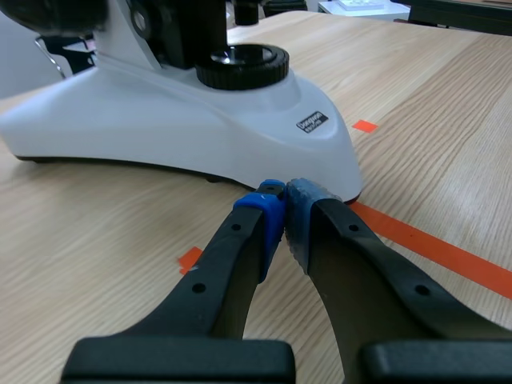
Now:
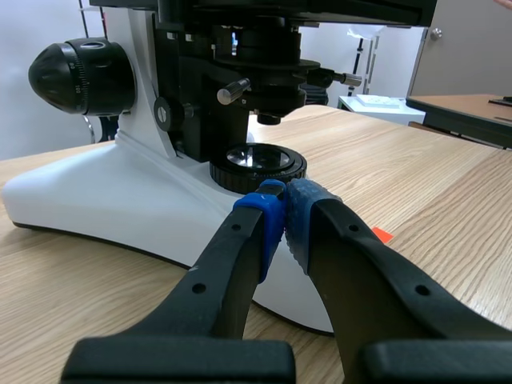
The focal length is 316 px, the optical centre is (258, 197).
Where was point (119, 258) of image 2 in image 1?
[125, 175]
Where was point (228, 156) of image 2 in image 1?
[212, 57]
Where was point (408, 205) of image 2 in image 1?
[391, 97]
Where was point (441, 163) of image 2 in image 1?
[424, 55]
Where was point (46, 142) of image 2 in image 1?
[15, 92]
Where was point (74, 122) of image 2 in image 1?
[39, 66]
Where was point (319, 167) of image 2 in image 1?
[303, 73]
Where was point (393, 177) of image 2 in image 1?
[376, 73]
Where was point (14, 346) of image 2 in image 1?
[53, 251]
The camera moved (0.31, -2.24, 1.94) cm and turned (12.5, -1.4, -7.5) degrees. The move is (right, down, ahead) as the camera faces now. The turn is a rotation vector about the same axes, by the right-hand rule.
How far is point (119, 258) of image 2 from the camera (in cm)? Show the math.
In image 1: (125, 175)
Lens distortion: small
Without the rotation = (125, 175) rotated by (-12.5, 1.4, 7.5) degrees = (133, 227)
Shift in y = 227 − 258 = -31 px
Pixels from centre = 227 − 197 = 30 px
Depth = (focal length × move down − pixels from centre × move ahead) ÷ shift = (316 × (-2.24) − 30 × 1.94) ÷ (-31) = (-707.84 − 58.2) ÷ (-31) = -766.04 ÷ (-31) = 24.7 cm
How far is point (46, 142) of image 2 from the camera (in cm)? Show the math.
In image 1: (15, 92)
Lens distortion: small
Without the rotation = (15, 92) rotated by (-12.5, 1.4, 7.5) degrees = (50, 138)
Shift in x = 50 − 46 = 4 px, too small to triangulate
Depth ≈ 121.6 cm
